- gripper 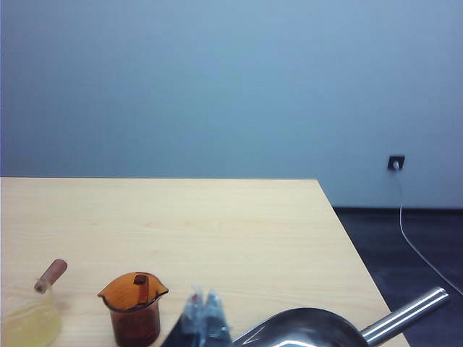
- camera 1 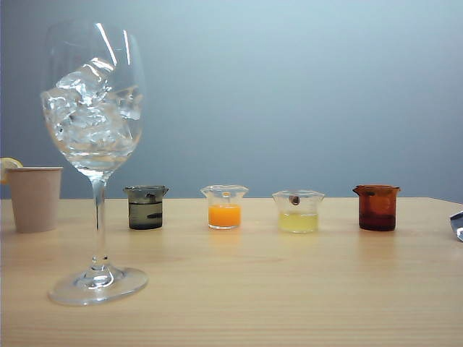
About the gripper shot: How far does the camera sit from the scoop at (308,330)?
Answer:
0.34m
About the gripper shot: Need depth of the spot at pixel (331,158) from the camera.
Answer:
1.98m
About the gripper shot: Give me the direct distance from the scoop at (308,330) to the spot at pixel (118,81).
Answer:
1.65m
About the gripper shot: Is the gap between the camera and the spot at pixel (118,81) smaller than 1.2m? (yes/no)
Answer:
no
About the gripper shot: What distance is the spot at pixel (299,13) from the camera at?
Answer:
1.63m
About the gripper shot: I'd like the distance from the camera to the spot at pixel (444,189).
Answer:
2.14m
